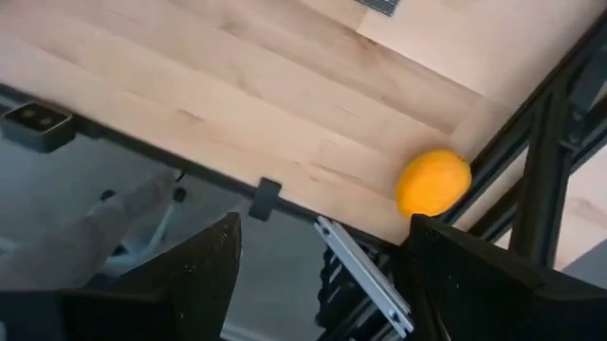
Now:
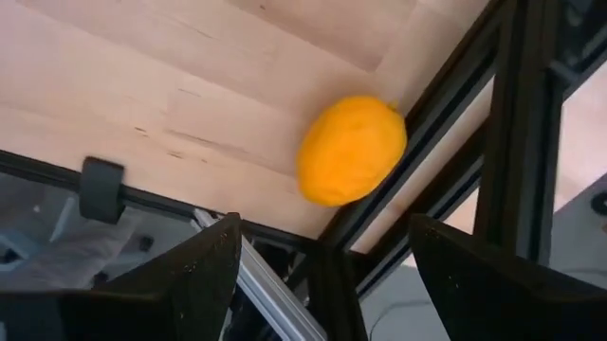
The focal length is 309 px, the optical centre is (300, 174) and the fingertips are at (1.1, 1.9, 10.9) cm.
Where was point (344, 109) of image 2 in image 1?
[431, 158]
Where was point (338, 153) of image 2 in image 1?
[426, 184]
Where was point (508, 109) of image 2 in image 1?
[533, 167]
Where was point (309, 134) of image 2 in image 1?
[406, 171]
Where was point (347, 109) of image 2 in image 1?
[433, 158]
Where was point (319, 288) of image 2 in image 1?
[401, 280]
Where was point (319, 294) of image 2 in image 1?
[401, 283]
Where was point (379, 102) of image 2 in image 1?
[453, 154]
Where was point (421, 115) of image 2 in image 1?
[480, 163]
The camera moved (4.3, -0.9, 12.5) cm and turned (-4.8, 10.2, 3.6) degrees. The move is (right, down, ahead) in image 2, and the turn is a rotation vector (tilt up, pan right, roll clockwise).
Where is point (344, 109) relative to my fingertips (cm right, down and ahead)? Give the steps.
Same point in image 1: (431, 158)
Lens distortion: small, but the point shifts too little to triangulate reliably
Depth ≈ 17.2 cm
Right of the camera = (x - centre x) * depth / focal length = (344 - 300) * 17.2 / 309 = 2.4 cm
Down from the camera = (y - centre y) * depth / focal length = (109 - 174) * 17.2 / 309 = -3.6 cm
Offset = (right, down, depth) - fingertips = (2.4, -3.6, 17.2) - (1.1, 1.9, 10.9) = (1.3, -5.5, 6.3) cm
Is that point where the fingertips would close? no
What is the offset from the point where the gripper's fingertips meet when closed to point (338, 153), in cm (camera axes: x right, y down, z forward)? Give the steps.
Same point in image 1: (426, 184)
Lens distortion: small, but the point shifts too little to triangulate reliably
Depth ≈ 17.2 cm
Right of the camera = (x - centre x) * depth / focal length = (338 - 300) * 17.2 / 309 = 2.1 cm
Down from the camera = (y - centre y) * depth / focal length = (153 - 174) * 17.2 / 309 = -1.2 cm
Offset = (right, down, depth) - fingertips = (2.1, -1.2, 17.2) - (1.1, 1.9, 10.9) = (1.0, -3.1, 6.3) cm
Is that point where the fingertips would close? no
